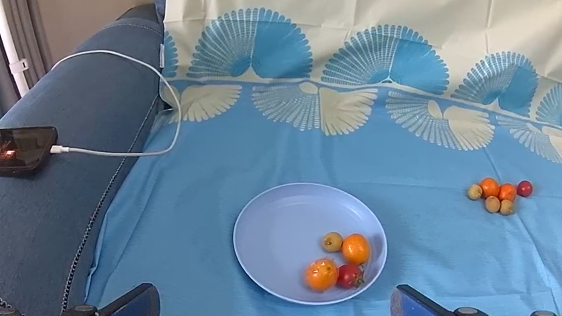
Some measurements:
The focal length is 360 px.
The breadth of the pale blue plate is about 0.192 m.
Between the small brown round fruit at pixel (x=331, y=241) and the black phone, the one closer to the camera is the black phone.
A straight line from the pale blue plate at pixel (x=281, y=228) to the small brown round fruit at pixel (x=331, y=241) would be 0.070 m long.
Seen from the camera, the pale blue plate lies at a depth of 0.470 m.
